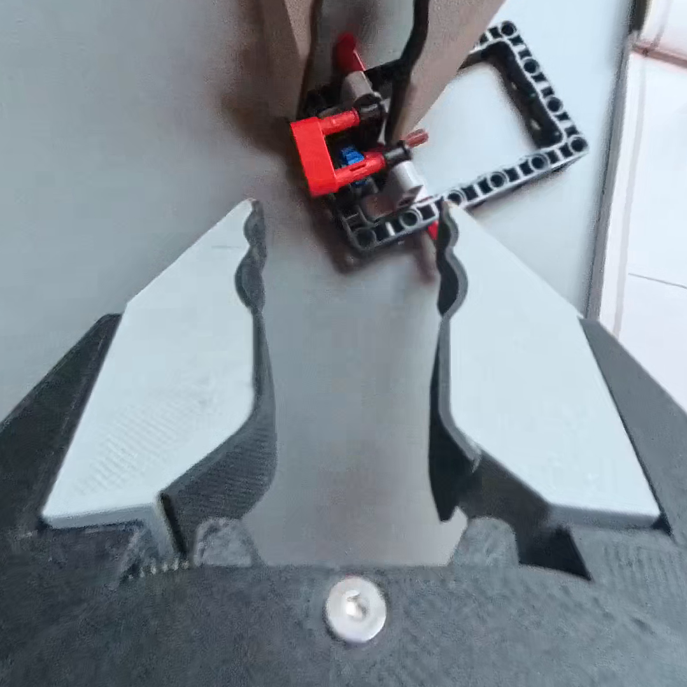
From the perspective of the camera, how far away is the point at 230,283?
101mm

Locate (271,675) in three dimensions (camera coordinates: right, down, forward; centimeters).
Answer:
(-0.6, 2.8, 5.1)

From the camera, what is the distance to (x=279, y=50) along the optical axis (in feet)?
0.431

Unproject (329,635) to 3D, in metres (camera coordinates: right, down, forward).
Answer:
(-0.001, 0.027, 0.054)

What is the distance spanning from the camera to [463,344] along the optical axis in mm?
88

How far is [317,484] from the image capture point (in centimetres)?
16.0

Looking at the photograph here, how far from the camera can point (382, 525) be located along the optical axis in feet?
0.531

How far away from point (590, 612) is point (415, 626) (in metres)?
0.017

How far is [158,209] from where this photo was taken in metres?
0.158

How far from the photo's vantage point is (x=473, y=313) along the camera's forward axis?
0.094m

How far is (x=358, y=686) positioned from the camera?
51 mm

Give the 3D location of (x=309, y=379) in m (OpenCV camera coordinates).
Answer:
(-0.010, 0.009, 0.161)

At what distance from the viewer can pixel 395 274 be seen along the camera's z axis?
6.47 inches
